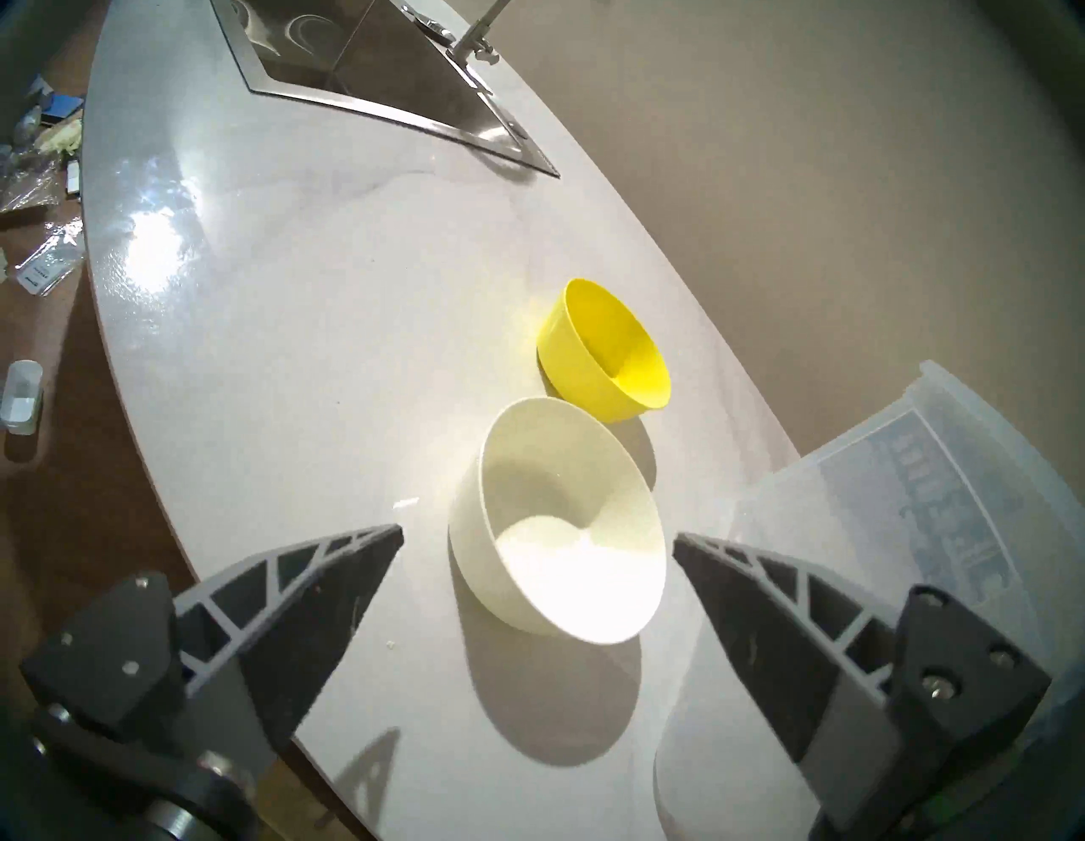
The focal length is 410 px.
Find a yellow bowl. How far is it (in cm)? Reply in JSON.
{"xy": [608, 343], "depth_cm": 36.7}
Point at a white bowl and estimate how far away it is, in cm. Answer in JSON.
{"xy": [555, 533], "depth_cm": 23.0}
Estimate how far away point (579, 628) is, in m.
0.195
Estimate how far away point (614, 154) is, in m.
1.012
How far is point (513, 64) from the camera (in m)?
1.051
